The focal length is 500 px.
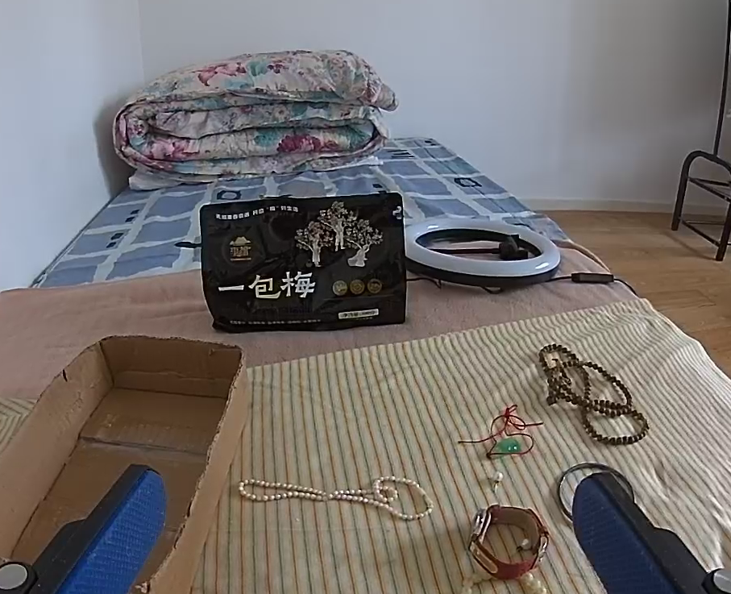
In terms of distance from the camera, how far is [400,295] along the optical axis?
1.876 ft

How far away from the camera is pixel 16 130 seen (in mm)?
705

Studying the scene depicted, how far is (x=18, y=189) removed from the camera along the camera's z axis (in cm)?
72.7

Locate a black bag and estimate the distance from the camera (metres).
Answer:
(305, 263), 0.565 metres

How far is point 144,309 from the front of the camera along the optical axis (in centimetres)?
62.5

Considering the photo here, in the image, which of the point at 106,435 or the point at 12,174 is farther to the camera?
the point at 12,174

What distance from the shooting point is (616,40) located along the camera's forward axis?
166.2 cm

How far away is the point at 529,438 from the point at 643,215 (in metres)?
2.03

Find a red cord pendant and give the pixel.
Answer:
(504,440)

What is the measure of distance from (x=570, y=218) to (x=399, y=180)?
1.05 m

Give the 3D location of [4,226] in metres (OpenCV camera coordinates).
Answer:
(-0.613, -0.133, 0.679)

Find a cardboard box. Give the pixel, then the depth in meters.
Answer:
(56, 459), 0.359 meters

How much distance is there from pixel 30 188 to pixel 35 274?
16.6 cm

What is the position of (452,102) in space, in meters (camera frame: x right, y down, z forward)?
(0.321, -0.726, 1.735)

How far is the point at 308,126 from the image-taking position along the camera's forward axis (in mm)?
1256

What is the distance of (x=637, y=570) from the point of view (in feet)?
0.23

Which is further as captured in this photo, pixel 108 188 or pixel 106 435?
pixel 108 188

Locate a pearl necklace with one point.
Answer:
(338,494)

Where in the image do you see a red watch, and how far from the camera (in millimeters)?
(508, 540), 321 millimeters

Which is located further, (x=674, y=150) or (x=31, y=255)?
(x=674, y=150)

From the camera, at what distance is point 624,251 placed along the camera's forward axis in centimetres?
164.0

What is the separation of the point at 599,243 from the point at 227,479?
5.504 feet
